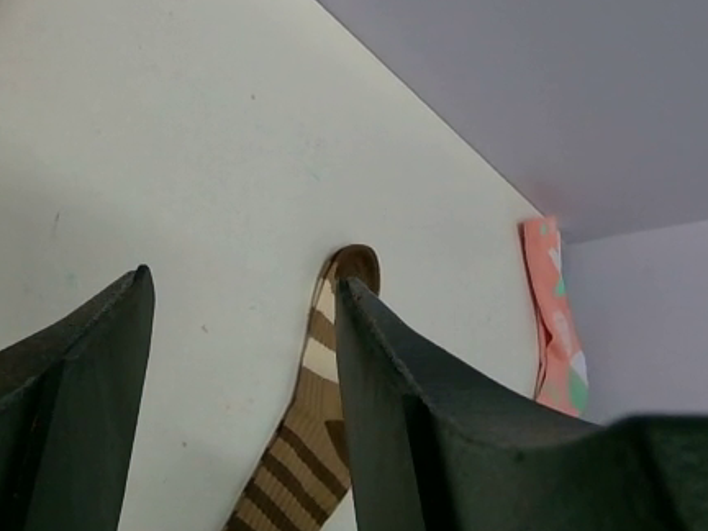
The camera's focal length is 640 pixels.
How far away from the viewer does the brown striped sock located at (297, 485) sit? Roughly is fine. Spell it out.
forty-seven centimetres
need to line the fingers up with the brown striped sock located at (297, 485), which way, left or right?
right
